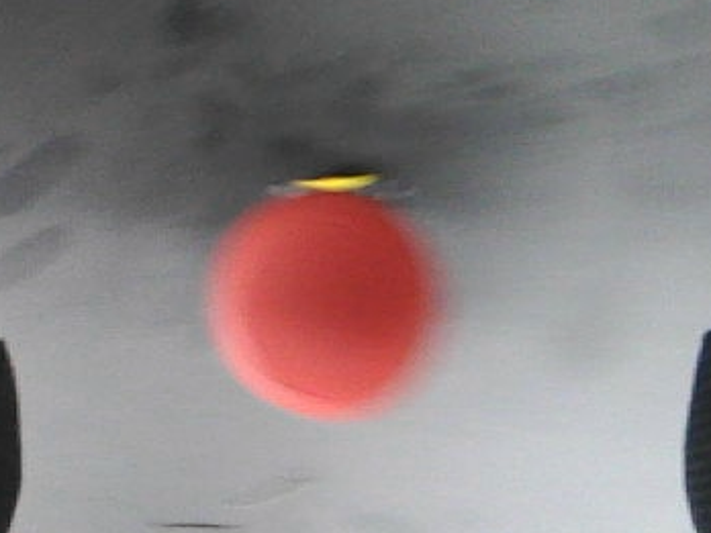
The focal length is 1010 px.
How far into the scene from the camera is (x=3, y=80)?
24.9 cm

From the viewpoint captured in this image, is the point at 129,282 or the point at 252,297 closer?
the point at 252,297

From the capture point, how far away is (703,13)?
242 millimetres

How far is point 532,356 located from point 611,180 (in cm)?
4.7

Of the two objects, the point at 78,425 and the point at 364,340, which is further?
the point at 78,425

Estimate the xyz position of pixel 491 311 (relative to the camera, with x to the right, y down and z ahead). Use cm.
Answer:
(3.3, 1.1, 24.9)

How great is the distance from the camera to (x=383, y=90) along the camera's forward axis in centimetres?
24.6

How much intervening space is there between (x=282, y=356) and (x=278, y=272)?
0.01 meters

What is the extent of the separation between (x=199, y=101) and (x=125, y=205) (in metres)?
0.03

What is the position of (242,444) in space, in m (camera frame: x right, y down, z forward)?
(-0.028, 0.043, 0.253)

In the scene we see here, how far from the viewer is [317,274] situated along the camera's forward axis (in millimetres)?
173

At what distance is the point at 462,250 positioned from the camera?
24.8cm

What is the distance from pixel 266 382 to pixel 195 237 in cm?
8.3

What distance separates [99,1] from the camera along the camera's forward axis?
0.808ft

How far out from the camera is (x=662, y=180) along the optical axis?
0.805 ft

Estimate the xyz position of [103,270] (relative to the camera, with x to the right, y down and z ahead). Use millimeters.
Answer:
(-62, 1, 252)

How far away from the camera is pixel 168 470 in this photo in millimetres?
254

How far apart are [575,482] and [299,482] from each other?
0.07 metres

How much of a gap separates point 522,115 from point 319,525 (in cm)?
11.1

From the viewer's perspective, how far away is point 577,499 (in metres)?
0.25
